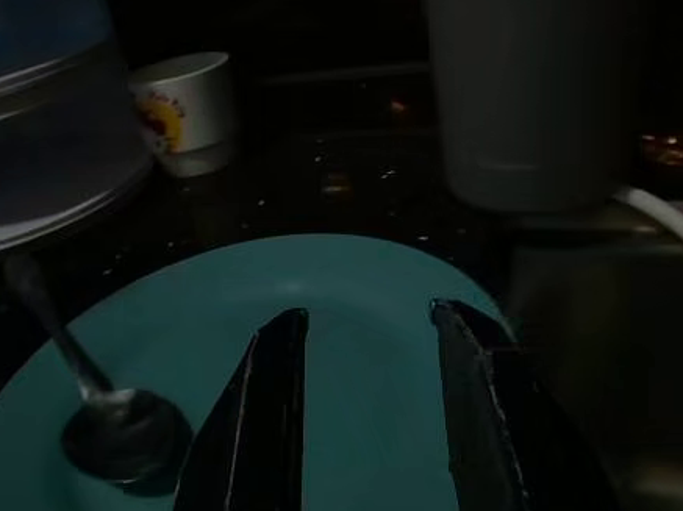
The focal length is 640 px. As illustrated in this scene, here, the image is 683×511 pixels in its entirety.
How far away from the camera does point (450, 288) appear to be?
0.945 feet

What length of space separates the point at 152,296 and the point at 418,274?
140 mm

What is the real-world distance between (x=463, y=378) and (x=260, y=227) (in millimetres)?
332

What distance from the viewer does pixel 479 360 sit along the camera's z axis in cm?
8.8

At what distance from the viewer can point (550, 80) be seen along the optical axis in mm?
324

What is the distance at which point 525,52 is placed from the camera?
0.319 meters

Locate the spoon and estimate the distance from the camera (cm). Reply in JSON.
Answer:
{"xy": [113, 432], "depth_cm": 25.6}

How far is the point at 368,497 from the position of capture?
208 millimetres

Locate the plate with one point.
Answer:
[339,385]

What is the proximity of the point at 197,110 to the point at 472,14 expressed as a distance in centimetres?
23.9

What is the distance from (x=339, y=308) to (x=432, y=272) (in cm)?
4.9

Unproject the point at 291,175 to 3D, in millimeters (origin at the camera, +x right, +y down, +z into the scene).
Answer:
(-38, -62, 478)

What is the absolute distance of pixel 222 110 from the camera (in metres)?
0.491

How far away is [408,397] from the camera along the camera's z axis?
0.247 meters

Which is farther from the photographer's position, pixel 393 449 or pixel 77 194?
pixel 77 194

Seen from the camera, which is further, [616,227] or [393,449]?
[616,227]

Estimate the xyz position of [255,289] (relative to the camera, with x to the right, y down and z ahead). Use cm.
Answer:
(-4.6, 1.8, 33.5)

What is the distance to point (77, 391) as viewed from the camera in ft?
0.927

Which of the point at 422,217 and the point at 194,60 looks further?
the point at 194,60
